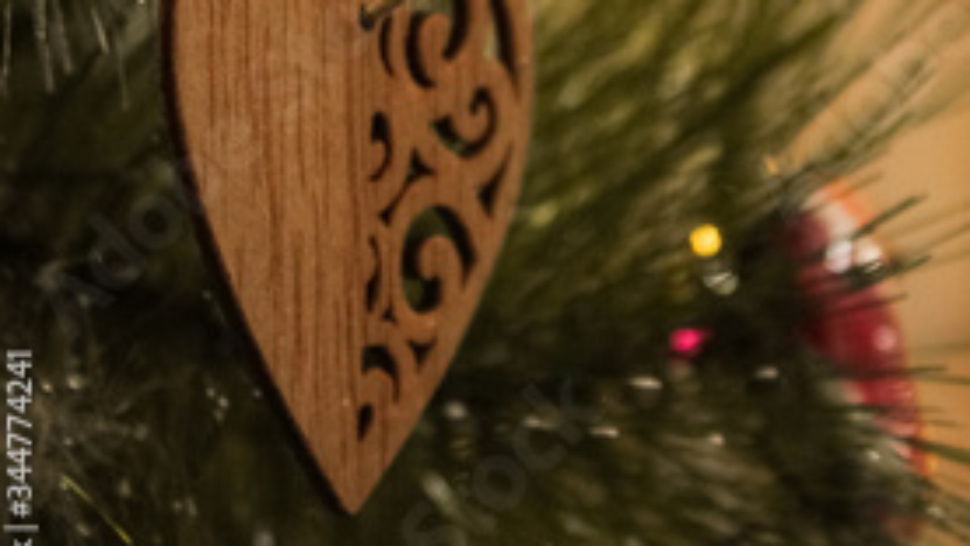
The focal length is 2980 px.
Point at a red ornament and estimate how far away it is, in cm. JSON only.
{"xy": [856, 313], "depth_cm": 44.2}
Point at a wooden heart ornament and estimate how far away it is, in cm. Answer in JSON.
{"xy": [348, 159], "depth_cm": 36.8}
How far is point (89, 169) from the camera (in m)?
0.401
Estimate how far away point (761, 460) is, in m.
0.422
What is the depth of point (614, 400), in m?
0.421
